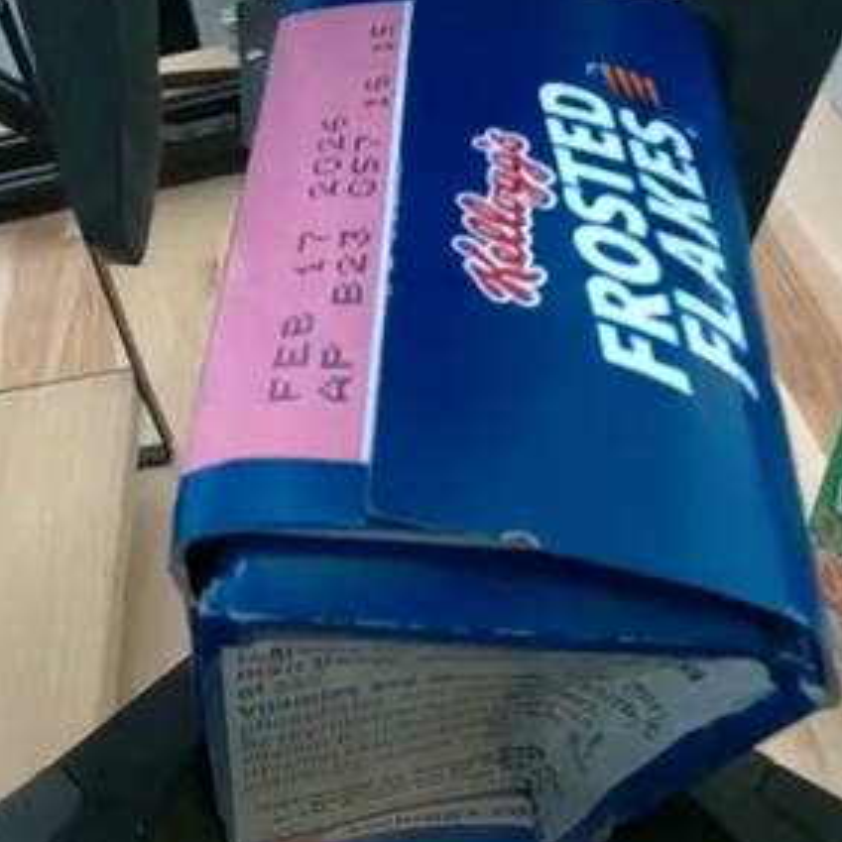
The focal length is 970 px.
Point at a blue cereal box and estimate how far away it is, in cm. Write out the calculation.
Position in the image: (495, 572)
Opposite edges: (176, 521), (783, 432)
Size in pixels = sqrt((783 - 176)^2 + (521 - 432)^2) = 613 px
True size: about 3.9 cm
Depth = focal length * true size / size in pixels = 970 * 3.9 / 613 = 6.2 cm
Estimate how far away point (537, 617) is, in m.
0.06
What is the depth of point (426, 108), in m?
0.08
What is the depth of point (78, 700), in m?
0.28
